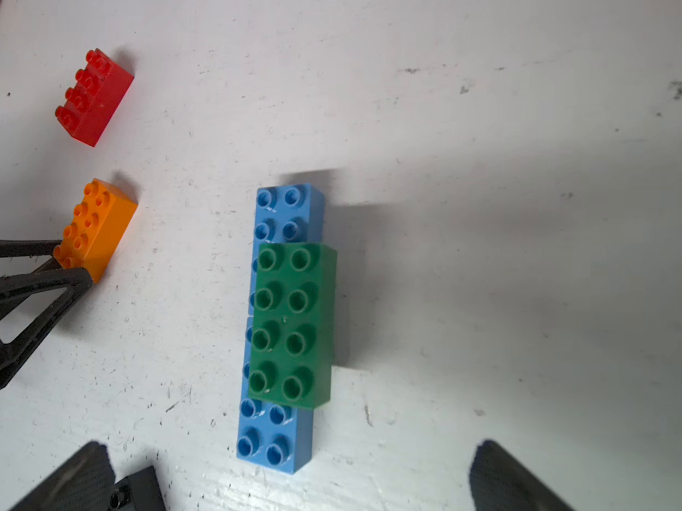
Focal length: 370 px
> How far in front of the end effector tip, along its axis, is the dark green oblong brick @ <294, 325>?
6.3 centimetres
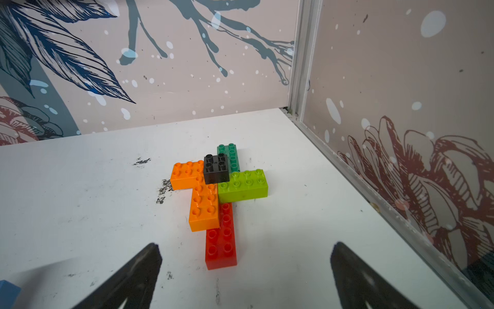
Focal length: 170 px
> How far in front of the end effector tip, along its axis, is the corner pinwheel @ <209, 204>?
9.3 centimetres
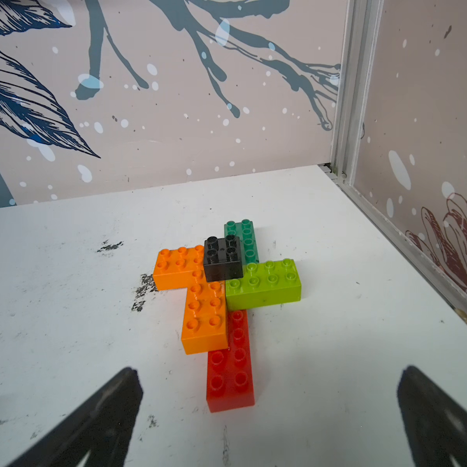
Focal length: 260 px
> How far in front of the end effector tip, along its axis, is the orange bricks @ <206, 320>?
8.5 centimetres
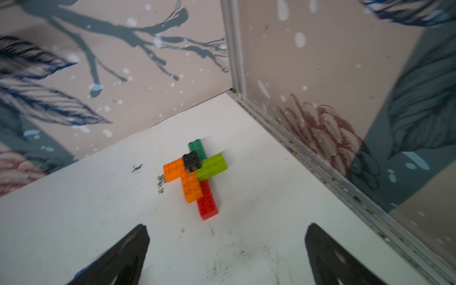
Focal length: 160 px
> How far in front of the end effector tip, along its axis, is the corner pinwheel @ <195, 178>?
18.9 centimetres
